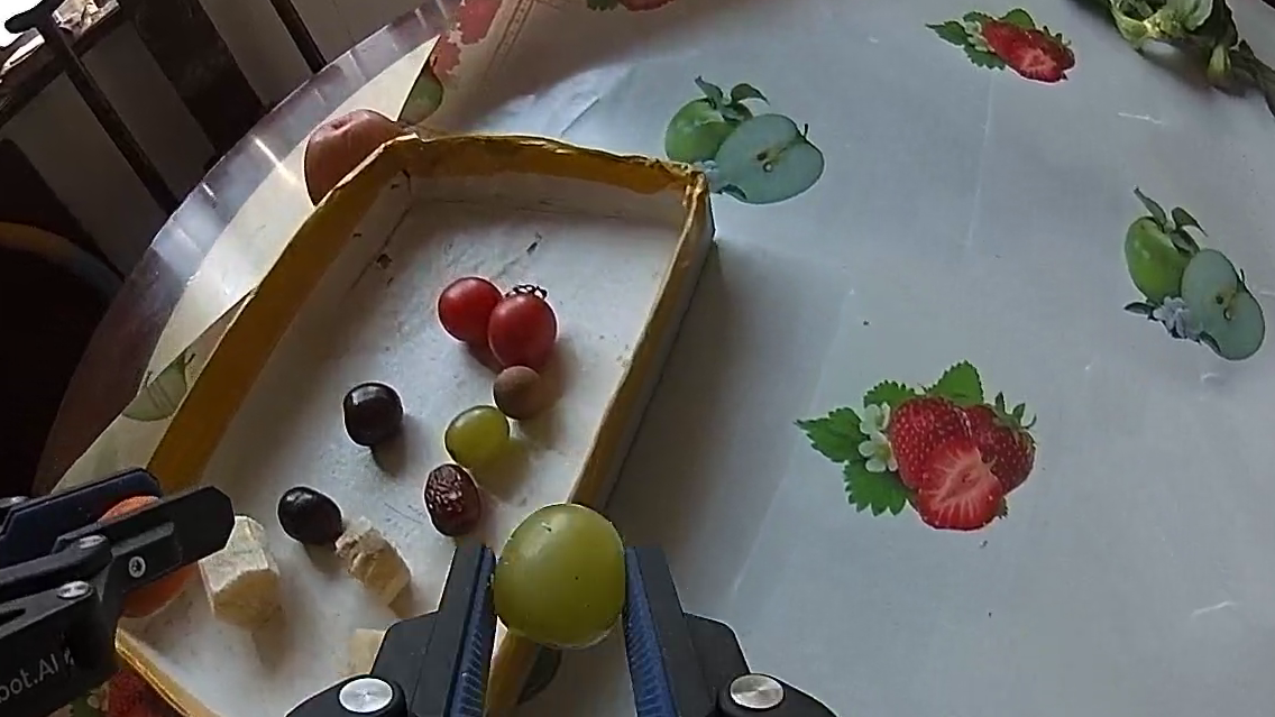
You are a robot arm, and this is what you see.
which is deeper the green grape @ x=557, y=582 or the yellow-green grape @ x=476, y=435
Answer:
The yellow-green grape
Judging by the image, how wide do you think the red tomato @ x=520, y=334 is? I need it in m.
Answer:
0.029 m
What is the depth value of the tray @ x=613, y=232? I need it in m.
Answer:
0.338 m
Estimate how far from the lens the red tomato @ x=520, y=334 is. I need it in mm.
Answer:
289 mm
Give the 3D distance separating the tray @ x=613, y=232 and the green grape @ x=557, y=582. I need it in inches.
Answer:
10.0 in
